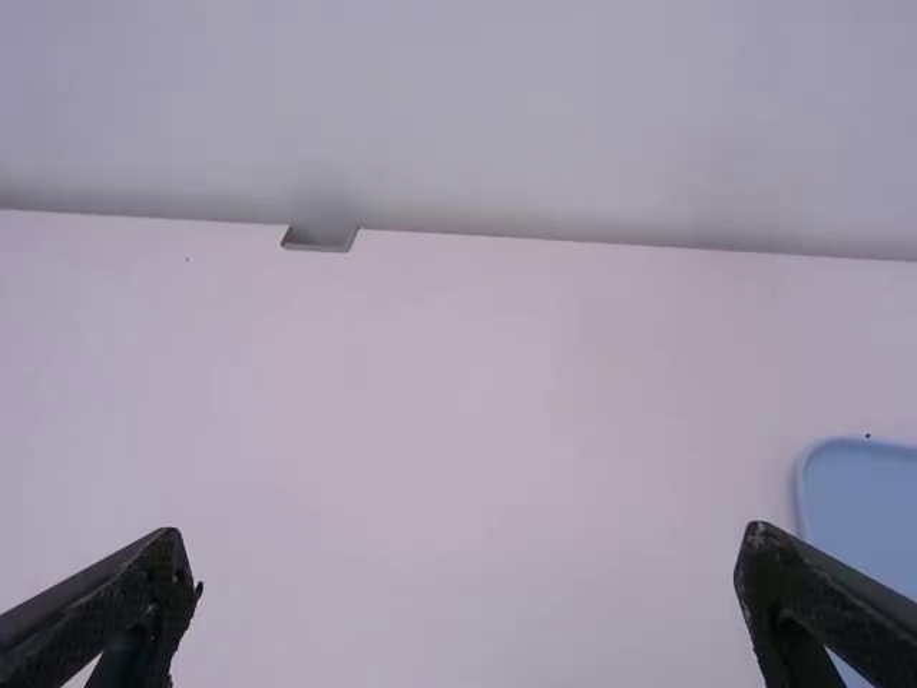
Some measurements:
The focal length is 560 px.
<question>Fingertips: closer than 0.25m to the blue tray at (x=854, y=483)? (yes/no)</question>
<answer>No</answer>
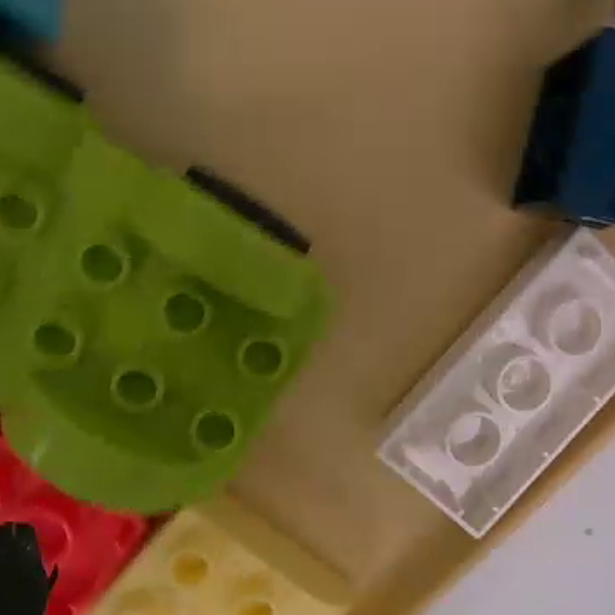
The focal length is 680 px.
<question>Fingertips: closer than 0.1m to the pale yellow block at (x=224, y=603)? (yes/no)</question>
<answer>Yes</answer>
